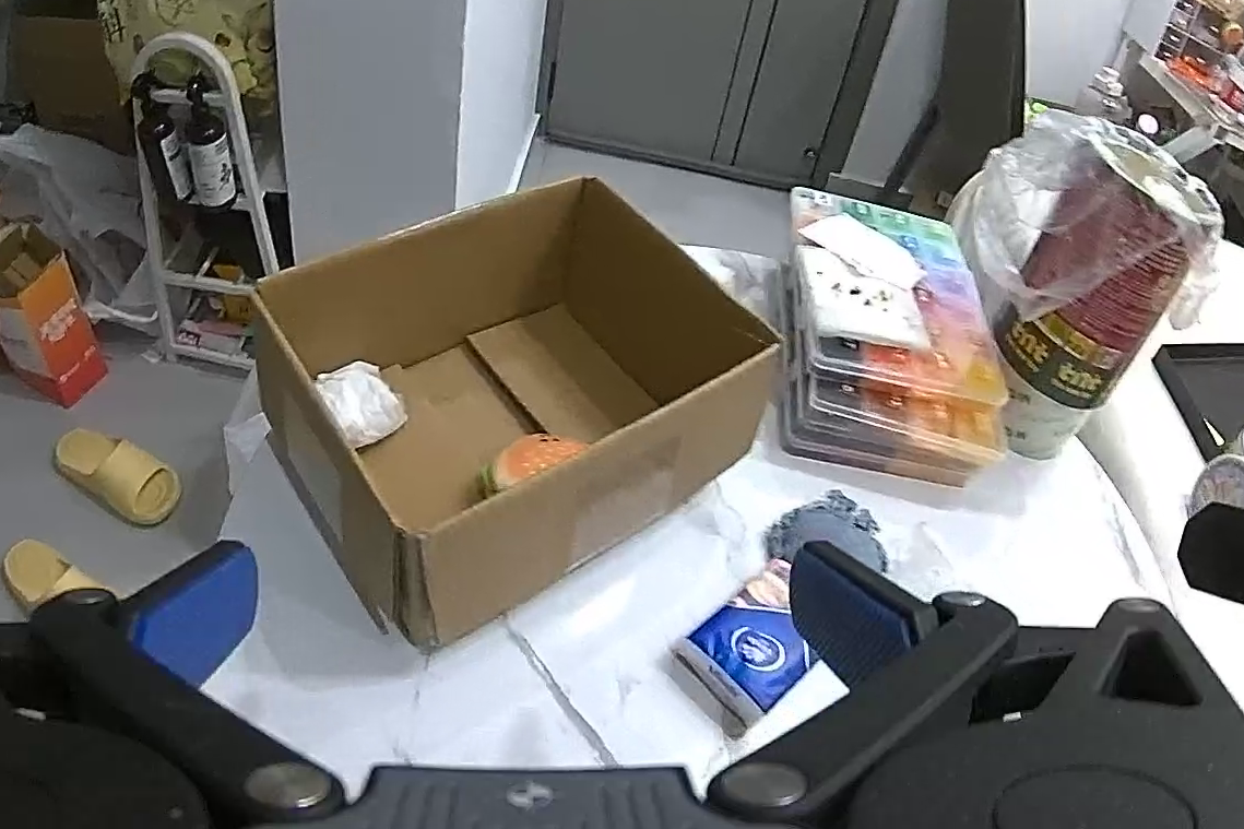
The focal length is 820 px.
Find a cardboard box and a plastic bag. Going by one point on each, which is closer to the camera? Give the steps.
Cardboard box: at (544, 308), depth ≈ 50.2 cm
Plastic bag: at (1041, 185), depth ≈ 39.1 cm
Depths: 39.1 < 50.2
Closer to the camera: plastic bag
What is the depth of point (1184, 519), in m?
0.757
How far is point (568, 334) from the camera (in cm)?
49.3
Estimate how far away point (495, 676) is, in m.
0.344
